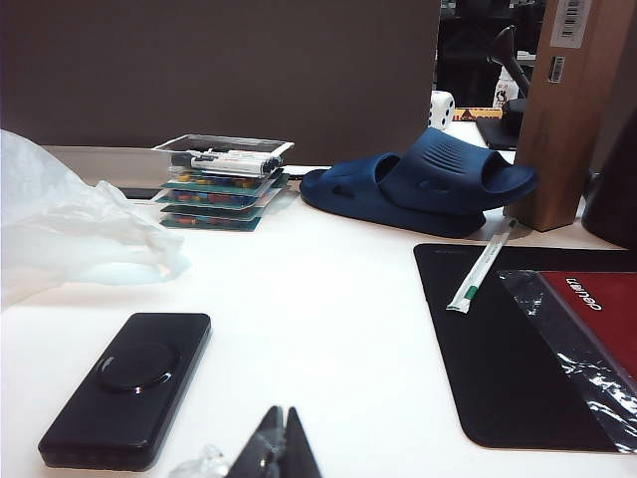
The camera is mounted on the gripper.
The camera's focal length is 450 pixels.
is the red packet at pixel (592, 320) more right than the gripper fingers yes
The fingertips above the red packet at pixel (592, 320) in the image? no
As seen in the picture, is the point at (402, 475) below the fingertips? yes
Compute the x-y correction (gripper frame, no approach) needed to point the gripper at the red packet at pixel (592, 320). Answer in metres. right: 0.242 m / down: 0.192 m
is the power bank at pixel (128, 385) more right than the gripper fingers no
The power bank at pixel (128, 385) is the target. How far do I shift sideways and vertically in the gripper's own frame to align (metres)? left: 0.127 m / down: 0.165 m
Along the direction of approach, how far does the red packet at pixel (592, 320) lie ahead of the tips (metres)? 0.249 m
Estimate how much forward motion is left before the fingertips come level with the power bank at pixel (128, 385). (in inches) 5.7 in
